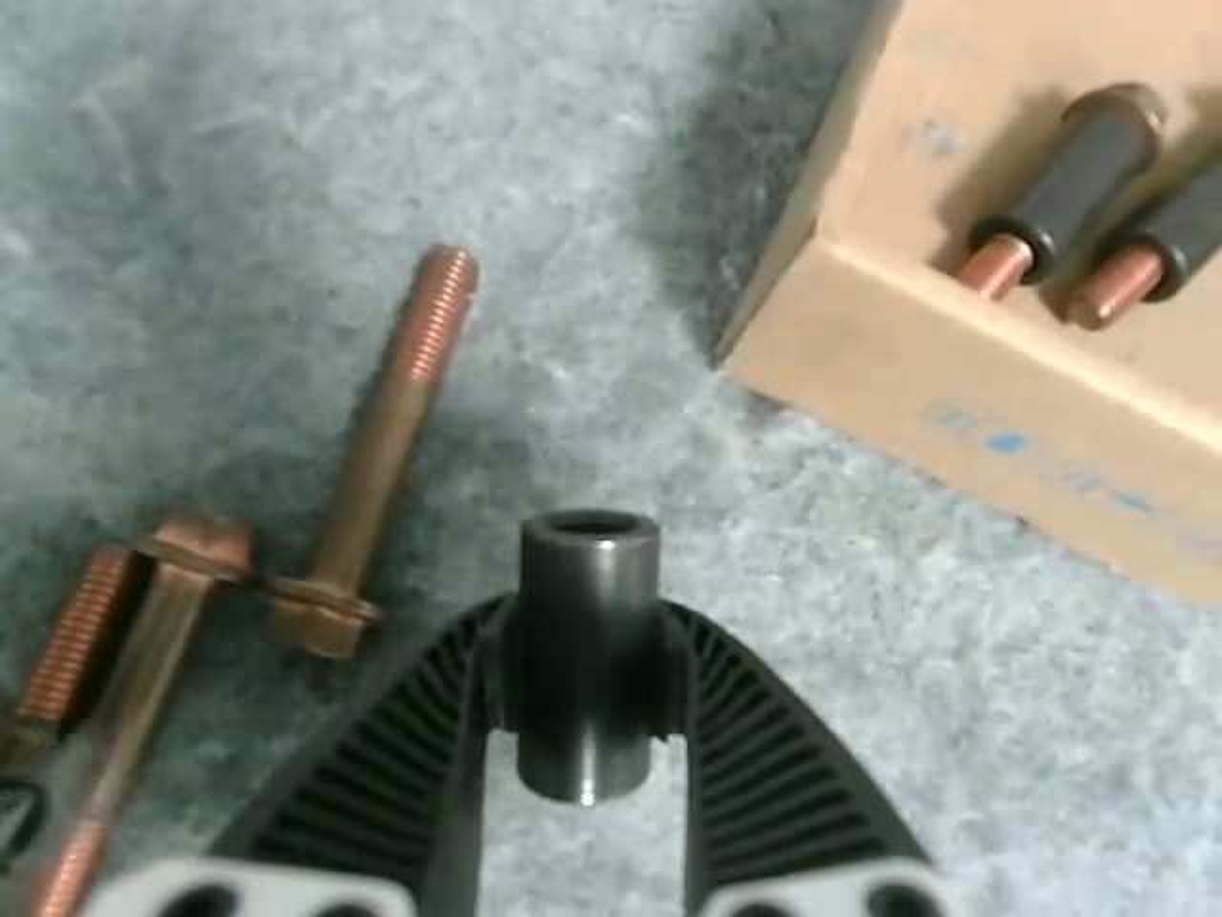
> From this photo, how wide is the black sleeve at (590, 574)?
Around 22 mm, I'd say.
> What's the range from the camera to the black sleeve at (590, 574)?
About 109 mm.
